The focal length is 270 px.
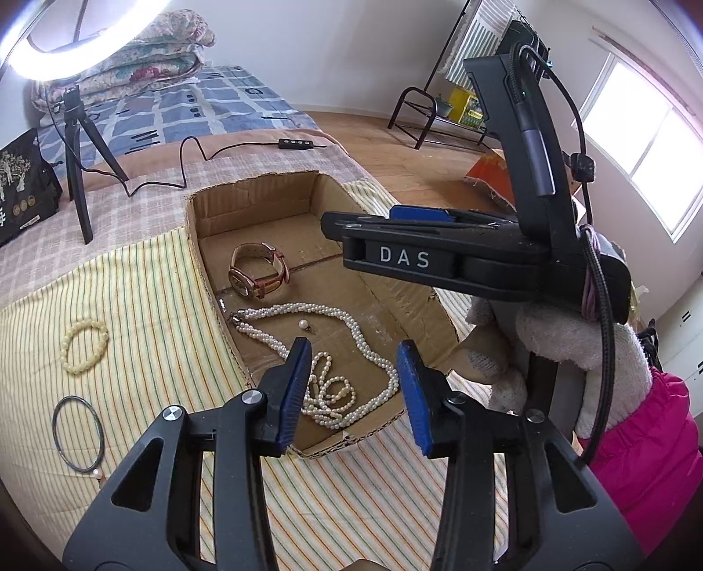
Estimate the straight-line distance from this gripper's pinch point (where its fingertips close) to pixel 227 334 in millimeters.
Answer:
87

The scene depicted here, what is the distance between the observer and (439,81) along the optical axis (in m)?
1.57

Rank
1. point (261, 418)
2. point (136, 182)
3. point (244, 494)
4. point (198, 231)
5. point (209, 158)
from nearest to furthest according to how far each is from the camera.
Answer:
1. point (244, 494)
2. point (261, 418)
3. point (198, 231)
4. point (136, 182)
5. point (209, 158)

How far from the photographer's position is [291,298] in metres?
0.25

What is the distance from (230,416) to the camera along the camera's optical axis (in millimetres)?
64

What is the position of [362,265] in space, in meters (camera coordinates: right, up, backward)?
(0.004, 0.005, -0.111)

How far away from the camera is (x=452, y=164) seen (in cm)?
163.7

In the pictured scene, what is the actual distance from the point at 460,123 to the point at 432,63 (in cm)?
56.0

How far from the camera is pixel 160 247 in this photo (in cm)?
24.2

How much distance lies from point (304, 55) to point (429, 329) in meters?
1.66

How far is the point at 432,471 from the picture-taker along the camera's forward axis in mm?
188

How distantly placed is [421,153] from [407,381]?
1.75 m

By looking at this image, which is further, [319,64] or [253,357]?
[319,64]

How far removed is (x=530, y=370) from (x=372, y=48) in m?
1.94

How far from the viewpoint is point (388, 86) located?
5.298ft

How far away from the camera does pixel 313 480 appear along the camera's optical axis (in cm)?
16.2

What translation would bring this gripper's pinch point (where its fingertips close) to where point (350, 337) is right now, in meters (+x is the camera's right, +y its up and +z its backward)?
(-0.002, -0.020, -0.114)

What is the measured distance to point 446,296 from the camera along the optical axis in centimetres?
32.9

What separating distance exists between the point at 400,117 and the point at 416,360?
2.19 metres

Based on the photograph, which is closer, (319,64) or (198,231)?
(198,231)

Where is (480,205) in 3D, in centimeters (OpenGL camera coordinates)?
(71.1, 39.9, -135.3)

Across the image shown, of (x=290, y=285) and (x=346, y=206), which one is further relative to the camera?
(x=346, y=206)

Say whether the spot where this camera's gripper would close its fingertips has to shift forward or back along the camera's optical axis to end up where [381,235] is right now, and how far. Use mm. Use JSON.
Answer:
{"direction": "back", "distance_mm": 27}

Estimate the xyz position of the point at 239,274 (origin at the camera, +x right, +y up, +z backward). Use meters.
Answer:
(-0.099, 0.003, -0.223)

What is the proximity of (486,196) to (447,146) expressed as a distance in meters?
0.74

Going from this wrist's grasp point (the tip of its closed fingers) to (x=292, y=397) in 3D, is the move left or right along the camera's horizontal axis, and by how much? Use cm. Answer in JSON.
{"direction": "left", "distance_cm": 1.9}

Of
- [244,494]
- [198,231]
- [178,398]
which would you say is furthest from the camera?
[198,231]
